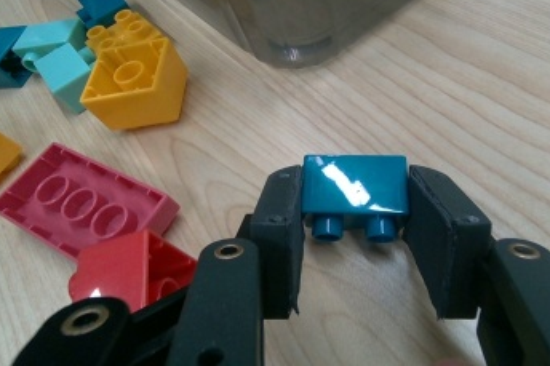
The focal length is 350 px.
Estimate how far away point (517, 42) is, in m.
0.15
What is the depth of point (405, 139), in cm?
13.0
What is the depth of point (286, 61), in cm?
15.3
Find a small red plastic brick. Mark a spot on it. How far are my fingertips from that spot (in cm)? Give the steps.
Where the fingertips would meet: pixel (354, 194), depth: about 11.2 cm
Small red plastic brick: pixel (72, 202), depth: about 12.4 cm
Ahead = object depth - fingertip depth = 12.4 - 11.2 = 1.2 cm
Right of the fingertips: about -10.0 cm
Down from the fingertips: about 0.4 cm
Straight-line distance = sqrt(ahead^2 + right^2 + down^2) = sqrt(1.2^2 + (-10.0)^2 + 0.4^2) = 10.1 cm
